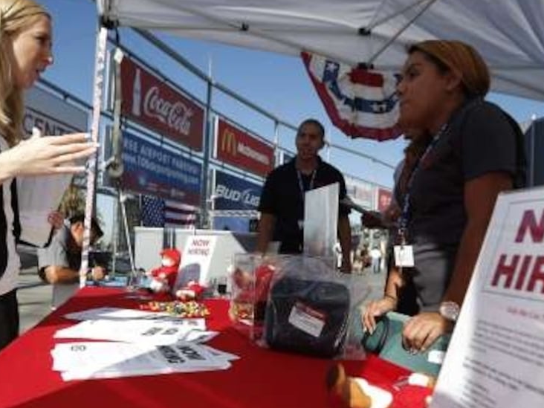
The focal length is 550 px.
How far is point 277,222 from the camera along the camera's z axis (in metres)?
3.26

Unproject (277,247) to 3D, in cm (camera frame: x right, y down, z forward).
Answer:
(3, 23, 295)

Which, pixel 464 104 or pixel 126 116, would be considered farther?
pixel 126 116

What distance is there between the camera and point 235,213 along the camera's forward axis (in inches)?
313

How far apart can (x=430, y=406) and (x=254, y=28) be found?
325cm

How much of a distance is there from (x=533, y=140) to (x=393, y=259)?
3012 mm

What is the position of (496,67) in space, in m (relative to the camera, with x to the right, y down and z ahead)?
(1.63, -0.99, 3.91)

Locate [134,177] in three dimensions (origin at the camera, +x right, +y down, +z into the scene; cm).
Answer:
(-141, -27, 586)

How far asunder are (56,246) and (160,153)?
3.31 metres

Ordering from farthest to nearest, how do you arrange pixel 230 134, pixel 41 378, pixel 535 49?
pixel 230 134 → pixel 535 49 → pixel 41 378

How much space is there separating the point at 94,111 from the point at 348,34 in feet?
5.65

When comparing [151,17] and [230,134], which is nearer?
[151,17]

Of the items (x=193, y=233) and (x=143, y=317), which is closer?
(x=143, y=317)

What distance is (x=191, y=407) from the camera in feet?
2.73

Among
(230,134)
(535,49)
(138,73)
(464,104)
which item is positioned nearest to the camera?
(464,104)

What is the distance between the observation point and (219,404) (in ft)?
2.79

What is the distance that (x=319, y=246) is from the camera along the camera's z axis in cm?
189

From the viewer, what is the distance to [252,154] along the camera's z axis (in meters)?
9.29

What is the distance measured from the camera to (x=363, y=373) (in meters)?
1.11

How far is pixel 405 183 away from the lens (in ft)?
5.94

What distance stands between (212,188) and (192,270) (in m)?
5.45

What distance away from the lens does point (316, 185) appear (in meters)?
3.23

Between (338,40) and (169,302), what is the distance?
2.35m
